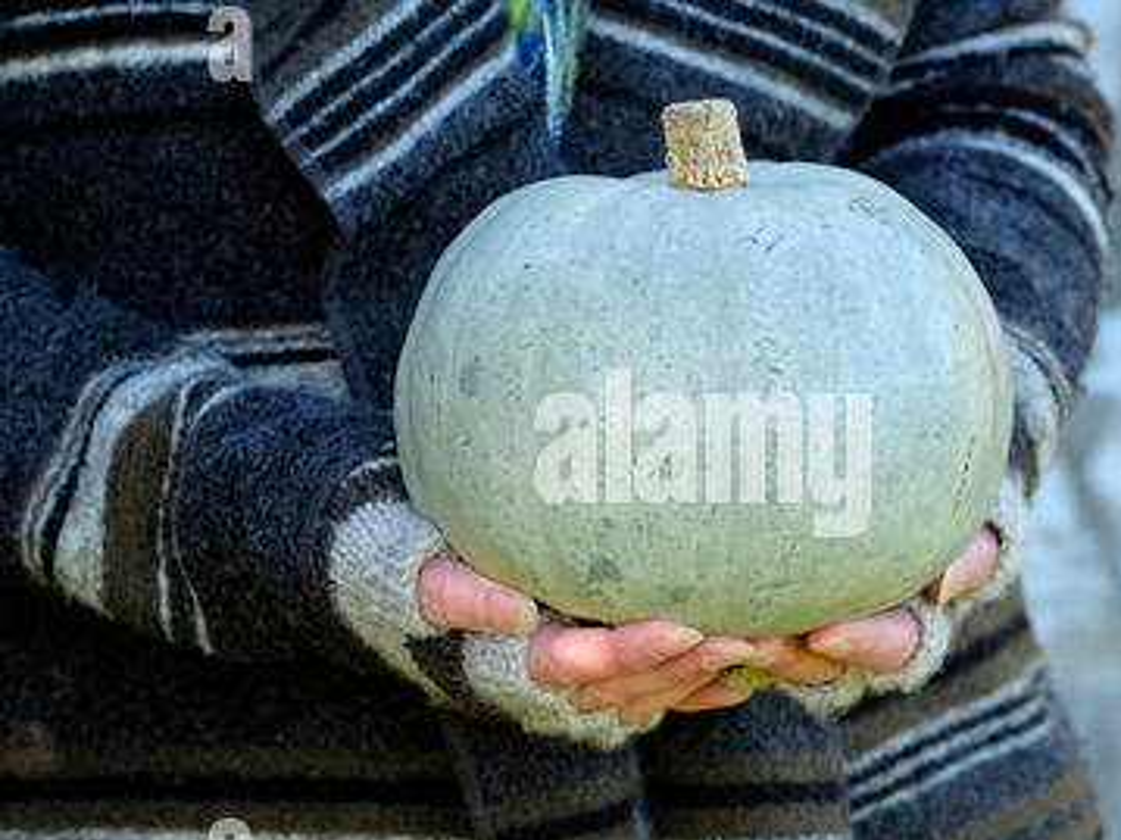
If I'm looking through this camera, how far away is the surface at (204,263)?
Roughly 1311 mm
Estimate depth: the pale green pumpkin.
Roughly 1184 mm
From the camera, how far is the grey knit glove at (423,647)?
Roughly 1205 mm
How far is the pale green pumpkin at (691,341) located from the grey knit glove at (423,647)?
Roughly 159 mm
